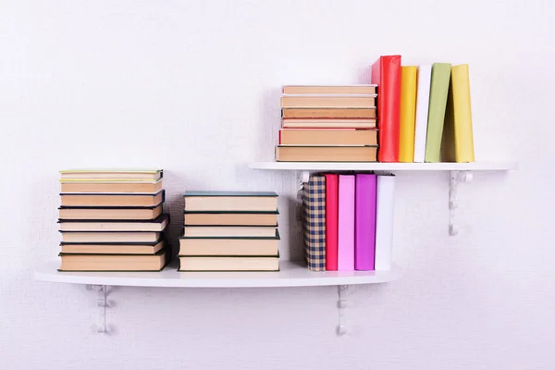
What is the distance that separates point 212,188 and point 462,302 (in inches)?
29.2

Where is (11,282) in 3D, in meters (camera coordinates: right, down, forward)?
(-0.70, 0.26, 1.39)

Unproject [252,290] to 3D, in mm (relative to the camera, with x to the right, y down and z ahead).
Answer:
(-66, 284, 1410)

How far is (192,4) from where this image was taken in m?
1.38

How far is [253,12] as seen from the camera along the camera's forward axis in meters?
1.38

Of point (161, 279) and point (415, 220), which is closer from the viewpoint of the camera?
point (161, 279)

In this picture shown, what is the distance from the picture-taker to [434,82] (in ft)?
4.11

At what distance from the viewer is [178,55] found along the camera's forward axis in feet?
4.52

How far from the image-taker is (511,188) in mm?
1412

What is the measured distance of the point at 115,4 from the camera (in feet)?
4.50

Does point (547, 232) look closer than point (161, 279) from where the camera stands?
No

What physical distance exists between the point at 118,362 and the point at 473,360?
0.95 metres

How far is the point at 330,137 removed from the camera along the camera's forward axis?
4.10 ft

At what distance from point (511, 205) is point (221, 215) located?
30.7 inches

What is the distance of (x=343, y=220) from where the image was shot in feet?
4.16

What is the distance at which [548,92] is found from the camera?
4.60ft

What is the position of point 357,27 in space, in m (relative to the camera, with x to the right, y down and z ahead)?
(0.21, -0.42, 1.39)

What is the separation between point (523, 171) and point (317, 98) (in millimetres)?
610

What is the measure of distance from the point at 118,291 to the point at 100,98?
513mm

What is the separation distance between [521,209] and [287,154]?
0.67 m
